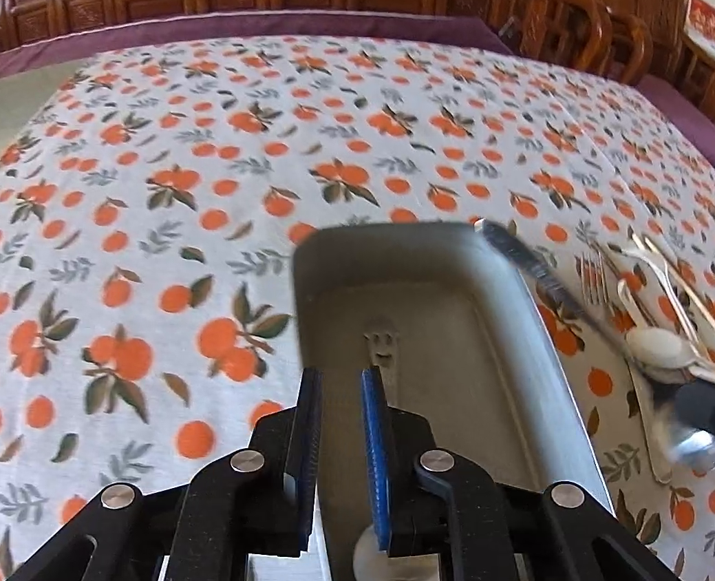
- greater camera distance (the spot at [252, 1], the spot at [694, 318]): The spot at [252, 1].
- greater camera distance (the spot at [208, 495], the spot at [19, 109]): The spot at [19, 109].
- greater camera distance (the spot at [632, 109], the spot at [446, 440]): The spot at [632, 109].
